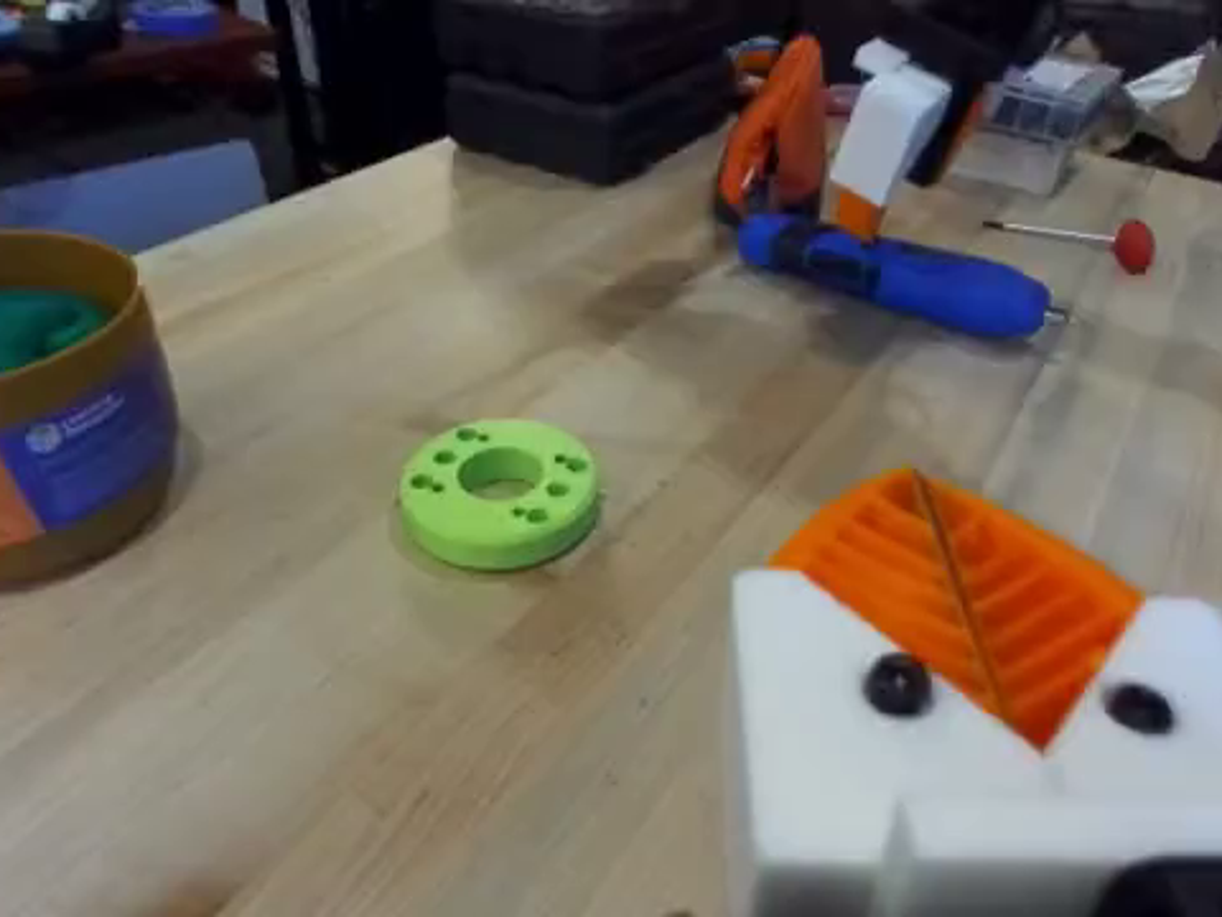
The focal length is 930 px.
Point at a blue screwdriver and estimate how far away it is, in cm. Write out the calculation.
Position in the image: (961, 291)
Endpoints: (742, 229), (1050, 317)
Apparent span = √((1050 - 742)² + (317 - 229)²) = 320 px
Physical span ≈ 20.6 cm
Depth = focal length × physical span / apparent span = 930 × 20.6 / 320 = 59.9 cm
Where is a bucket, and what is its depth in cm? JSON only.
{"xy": [26, 454], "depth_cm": 33.8}
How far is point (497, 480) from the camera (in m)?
0.442
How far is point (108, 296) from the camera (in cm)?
40.9
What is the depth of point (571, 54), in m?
0.698
